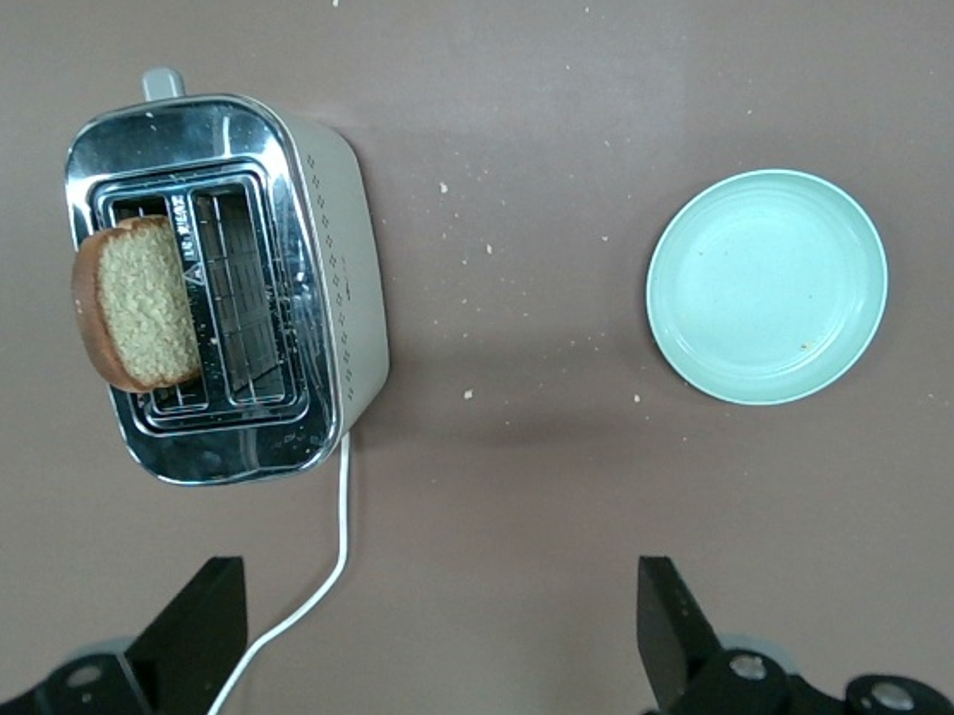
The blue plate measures 19.7 cm across.
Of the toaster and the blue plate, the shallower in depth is the toaster.
